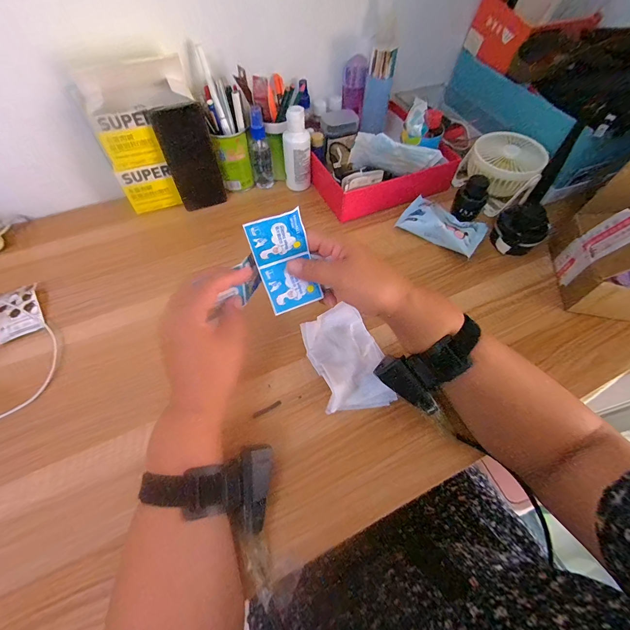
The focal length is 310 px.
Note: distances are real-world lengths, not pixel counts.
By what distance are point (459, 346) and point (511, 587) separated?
19.8 centimetres

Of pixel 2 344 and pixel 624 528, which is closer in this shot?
pixel 624 528

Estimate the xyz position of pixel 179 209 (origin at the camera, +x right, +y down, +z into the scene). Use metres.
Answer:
(-0.226, -0.176, 0.523)

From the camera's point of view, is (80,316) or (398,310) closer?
(398,310)

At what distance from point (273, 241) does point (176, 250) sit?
0.841 ft

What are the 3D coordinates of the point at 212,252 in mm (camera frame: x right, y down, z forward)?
(-157, -96, 479)

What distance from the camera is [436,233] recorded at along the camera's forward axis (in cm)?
47.7

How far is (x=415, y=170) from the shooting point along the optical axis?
502mm

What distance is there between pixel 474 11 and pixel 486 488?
31.68 inches

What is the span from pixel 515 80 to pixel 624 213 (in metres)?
0.299

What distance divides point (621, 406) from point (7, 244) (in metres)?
1.324

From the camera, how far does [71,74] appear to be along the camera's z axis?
38.4 cm

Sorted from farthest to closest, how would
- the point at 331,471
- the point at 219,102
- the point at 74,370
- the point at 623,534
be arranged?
1. the point at 219,102
2. the point at 74,370
3. the point at 331,471
4. the point at 623,534

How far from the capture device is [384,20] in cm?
47.8

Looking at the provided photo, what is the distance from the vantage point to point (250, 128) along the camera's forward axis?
1.588 ft

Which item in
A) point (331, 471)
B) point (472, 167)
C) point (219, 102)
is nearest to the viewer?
point (331, 471)

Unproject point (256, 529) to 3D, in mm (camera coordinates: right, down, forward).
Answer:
(-52, 189, 275)

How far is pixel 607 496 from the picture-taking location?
238mm

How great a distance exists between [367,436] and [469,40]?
2.308 ft

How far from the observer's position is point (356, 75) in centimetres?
52.7

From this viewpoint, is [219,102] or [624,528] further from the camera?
[219,102]

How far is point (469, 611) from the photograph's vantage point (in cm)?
24.2

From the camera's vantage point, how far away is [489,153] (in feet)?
1.663
